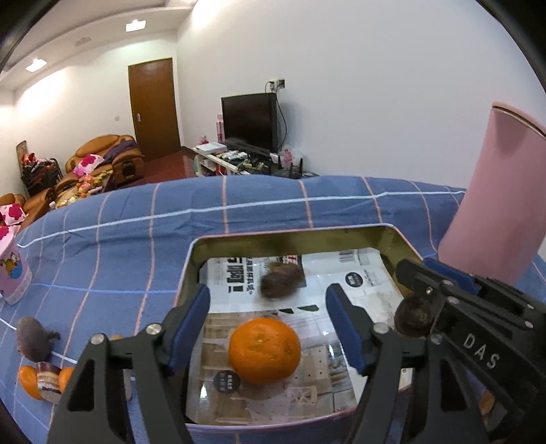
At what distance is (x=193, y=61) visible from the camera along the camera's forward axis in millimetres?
2212

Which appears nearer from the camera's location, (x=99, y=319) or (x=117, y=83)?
(x=99, y=319)

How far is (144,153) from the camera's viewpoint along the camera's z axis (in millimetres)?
3343

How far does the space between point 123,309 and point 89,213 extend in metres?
0.160

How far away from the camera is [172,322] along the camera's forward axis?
0.077 metres

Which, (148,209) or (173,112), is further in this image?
(173,112)

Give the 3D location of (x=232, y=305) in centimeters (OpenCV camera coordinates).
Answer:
(-3.0, 6.2, 17.3)

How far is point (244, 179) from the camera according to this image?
241 mm

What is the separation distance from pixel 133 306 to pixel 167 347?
0.142 meters

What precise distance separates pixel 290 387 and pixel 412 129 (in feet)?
3.462

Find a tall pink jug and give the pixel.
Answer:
(498, 205)

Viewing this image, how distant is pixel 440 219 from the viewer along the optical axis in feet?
0.748

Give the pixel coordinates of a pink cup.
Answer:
(14, 277)

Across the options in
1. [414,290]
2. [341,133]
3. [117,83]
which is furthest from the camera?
[117,83]

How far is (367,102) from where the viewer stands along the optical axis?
829mm

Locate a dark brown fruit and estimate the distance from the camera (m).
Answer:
[282, 280], 0.168 m

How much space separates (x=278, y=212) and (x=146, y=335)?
0.586 feet

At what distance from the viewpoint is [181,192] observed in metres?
0.229

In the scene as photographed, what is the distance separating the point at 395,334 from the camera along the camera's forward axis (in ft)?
0.214

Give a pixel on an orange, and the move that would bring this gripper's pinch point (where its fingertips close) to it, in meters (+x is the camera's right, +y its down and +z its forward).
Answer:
(264, 350), offset (-0.001, 0.033, -0.023)

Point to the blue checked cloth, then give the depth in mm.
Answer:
(119,246), 209 mm

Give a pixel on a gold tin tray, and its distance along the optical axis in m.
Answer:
(293, 235), 0.189 m

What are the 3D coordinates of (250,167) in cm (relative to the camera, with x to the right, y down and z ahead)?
(-11.4, -45.2, 137.1)
